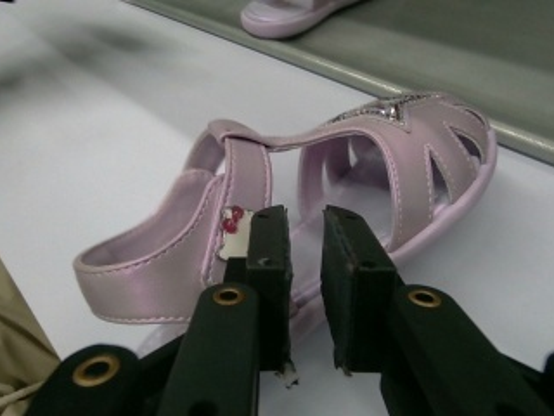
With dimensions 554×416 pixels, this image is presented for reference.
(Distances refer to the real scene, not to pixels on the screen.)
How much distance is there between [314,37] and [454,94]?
120mm

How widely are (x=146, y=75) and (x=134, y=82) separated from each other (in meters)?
0.011

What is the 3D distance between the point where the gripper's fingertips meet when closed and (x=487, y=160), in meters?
0.087

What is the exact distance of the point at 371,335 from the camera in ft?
0.247

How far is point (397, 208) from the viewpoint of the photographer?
0.350 feet

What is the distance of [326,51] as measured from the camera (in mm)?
278

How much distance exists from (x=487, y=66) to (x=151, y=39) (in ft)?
0.905

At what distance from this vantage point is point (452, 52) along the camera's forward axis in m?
0.257

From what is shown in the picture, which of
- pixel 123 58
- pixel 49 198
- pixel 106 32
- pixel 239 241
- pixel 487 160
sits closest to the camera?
pixel 239 241

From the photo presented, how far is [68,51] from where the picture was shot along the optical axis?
1.156 feet

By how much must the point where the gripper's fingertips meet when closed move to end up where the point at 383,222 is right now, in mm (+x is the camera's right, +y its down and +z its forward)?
(42, 0, 58)

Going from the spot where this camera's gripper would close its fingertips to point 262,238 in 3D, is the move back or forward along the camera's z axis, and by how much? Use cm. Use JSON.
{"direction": "back", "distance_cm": 2.6}

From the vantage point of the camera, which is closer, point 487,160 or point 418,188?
point 418,188

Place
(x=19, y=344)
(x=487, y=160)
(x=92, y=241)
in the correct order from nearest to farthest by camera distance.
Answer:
(x=487, y=160) < (x=92, y=241) < (x=19, y=344)

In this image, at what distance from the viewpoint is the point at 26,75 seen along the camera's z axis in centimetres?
33.5

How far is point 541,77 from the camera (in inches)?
9.03

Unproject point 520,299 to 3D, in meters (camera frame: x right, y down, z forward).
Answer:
(0.097, 0.036, 0.151)

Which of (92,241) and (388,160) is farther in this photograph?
(92,241)

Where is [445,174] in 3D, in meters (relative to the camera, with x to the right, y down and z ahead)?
(0.054, -0.011, 0.122)

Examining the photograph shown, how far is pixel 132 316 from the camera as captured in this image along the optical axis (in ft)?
0.337

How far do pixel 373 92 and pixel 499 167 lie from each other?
0.088 m

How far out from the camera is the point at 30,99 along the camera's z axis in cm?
30.6

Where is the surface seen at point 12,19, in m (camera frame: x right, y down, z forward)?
(-0.308, -0.219, 0.426)

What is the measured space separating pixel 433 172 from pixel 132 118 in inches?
8.50

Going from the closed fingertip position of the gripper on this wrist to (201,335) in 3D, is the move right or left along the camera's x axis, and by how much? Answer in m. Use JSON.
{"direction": "left", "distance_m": 0.017}

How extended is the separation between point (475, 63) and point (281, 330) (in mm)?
245

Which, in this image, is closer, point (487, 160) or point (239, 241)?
point (239, 241)
